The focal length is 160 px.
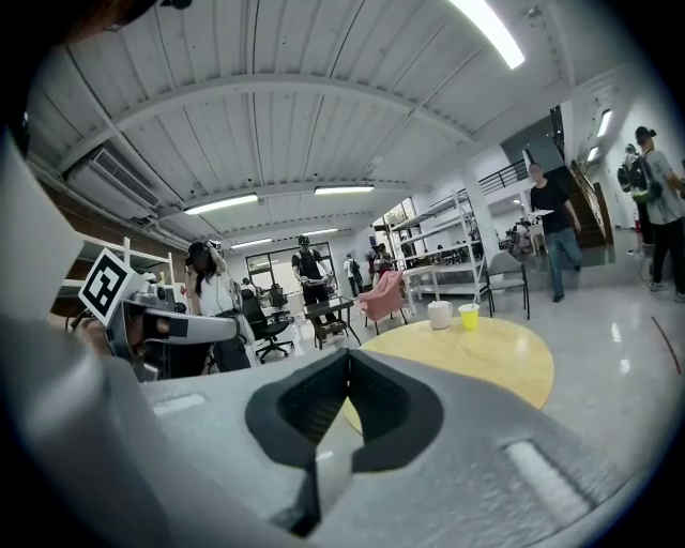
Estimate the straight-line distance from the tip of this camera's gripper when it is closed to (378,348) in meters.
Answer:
0.552

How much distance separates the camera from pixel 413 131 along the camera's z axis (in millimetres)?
2004

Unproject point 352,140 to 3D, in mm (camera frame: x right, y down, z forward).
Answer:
(115, -1983, 2087)

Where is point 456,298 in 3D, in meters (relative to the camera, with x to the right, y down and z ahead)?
(2.232, 0.552, 2.860)

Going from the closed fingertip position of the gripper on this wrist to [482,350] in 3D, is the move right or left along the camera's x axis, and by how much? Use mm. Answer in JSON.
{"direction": "right", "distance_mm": 400}

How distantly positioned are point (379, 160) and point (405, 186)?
5.858 feet

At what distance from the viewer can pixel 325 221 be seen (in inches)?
195.44

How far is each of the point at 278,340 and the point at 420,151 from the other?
4.680m

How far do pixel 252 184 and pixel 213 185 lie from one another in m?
0.675

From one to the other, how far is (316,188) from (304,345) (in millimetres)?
2716

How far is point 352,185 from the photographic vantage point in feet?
9.329

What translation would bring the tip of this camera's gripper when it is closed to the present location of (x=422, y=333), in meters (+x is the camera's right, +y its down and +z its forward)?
(0.316, 0.199, 0.484)

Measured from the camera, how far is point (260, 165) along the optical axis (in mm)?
2099

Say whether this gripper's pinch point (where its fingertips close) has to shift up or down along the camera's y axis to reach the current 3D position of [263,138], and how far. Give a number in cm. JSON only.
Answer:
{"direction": "up", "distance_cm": 176.6}

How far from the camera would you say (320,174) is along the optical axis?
281.8 centimetres

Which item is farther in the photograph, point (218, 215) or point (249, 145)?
point (218, 215)

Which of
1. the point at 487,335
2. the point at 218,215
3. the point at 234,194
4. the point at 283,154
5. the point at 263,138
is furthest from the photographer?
the point at 218,215

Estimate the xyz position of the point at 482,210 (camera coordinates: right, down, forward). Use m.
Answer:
(2.512, -1.107, 2.352)

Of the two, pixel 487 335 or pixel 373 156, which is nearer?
pixel 487 335

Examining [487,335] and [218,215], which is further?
[218,215]

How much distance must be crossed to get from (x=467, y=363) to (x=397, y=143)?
3.175 metres

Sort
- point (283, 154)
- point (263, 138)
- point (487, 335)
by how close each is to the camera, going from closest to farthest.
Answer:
point (487, 335)
point (263, 138)
point (283, 154)

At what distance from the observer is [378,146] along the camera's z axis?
7.554ft

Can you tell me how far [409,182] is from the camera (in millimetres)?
3736

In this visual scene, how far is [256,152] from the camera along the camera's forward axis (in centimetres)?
179.8

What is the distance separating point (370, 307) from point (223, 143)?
2997mm

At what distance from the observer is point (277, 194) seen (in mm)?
2707
